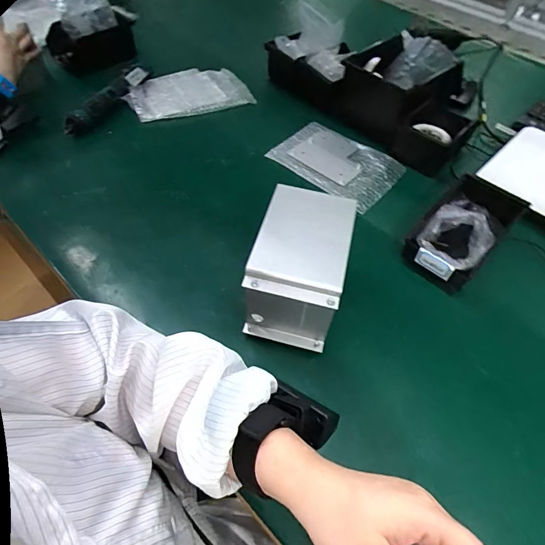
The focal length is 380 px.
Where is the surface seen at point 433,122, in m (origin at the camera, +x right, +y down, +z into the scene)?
(0.318, -0.297, 0.751)

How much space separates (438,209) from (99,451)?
0.504 m

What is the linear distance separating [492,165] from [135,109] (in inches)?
26.88

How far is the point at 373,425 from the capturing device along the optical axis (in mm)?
443

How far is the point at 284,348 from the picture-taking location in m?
0.489

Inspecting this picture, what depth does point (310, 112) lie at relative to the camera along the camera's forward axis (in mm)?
777

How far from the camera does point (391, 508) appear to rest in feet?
0.752

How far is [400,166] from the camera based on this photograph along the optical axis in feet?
2.384

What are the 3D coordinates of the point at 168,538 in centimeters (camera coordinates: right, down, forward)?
(-7.9, 20.2, 28.9)

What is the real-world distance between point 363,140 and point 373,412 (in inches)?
21.36

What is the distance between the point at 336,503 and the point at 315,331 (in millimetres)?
252

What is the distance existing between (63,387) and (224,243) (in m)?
0.341

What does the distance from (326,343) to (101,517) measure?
0.992 ft

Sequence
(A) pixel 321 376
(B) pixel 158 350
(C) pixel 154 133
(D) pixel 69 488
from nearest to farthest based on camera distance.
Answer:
(D) pixel 69 488, (B) pixel 158 350, (A) pixel 321 376, (C) pixel 154 133

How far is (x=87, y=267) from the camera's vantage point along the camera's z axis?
568mm

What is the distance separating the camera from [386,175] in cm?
70.2

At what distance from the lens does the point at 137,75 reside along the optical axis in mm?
763

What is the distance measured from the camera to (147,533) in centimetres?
27.1

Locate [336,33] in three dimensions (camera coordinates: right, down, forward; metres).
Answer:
(0.129, -0.485, 0.773)

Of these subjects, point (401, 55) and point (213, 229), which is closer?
point (213, 229)

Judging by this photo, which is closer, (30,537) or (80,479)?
(30,537)

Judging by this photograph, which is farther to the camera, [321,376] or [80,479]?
[321,376]

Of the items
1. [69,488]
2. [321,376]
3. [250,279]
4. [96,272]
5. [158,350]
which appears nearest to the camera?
[69,488]
